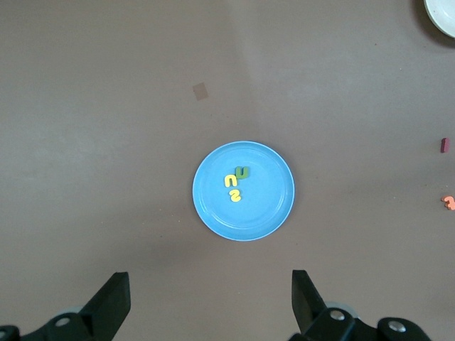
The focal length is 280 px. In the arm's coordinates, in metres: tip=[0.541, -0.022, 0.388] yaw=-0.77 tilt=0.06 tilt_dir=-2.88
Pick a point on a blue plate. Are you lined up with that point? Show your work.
Blue plate: pixel (250, 218)
Where the gripper would land: (230, 178)
Gap right in the picture ~ 0.040 m
Gap up in the picture ~ -0.083 m
Picture right, in the arm's axes = (cos(yaw), sin(yaw)) = (cos(-0.77), sin(-0.77)) = (0.718, -0.696)
Picture up, in the arm's axes = (-sin(yaw), cos(yaw)) = (0.696, 0.718)
Move = gap right * picture right + gap up * picture up = 0.040 * (0.718, -0.696) + (-0.083) * (0.696, 0.718) = (-0.029, -0.087) m
Goal = tip + move = (0.541, -0.022) + (-0.029, -0.087) = (0.512, -0.109) m
Length of the move = sqrt((-0.029)**2 + (-0.087)**2) = 0.092 m
Lined up (within 0.02 m)? 0.092 >= 0.02, so no
